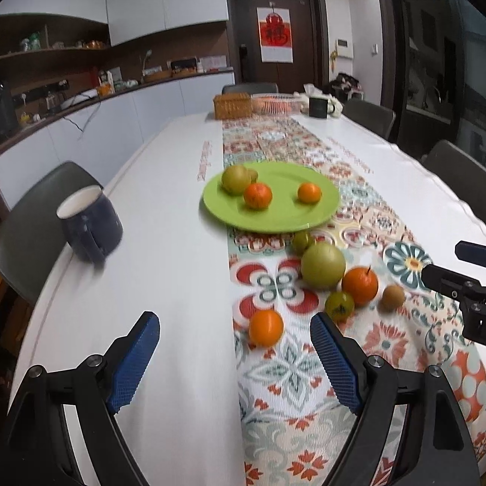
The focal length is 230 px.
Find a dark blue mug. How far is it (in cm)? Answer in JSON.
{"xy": [92, 228], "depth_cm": 26.2}
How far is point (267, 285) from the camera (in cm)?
24.5
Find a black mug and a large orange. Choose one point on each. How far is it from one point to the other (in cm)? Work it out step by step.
Black mug: at (319, 105), depth: about 76.9 cm
Large orange: at (265, 329), depth: about 18.2 cm
Gap in the image plane: about 75.9 cm
Depth gap = 76.9 - 18.2 = 58.7 cm
Distance = sqrt(gap in the image plane^2 + depth gap^2) = sqrt(75.9^2 + 58.7^2) = 96.0 cm
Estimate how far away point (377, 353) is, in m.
0.173
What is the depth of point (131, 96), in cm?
142.0
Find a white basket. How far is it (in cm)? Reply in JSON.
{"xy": [271, 103], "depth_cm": 82.7}
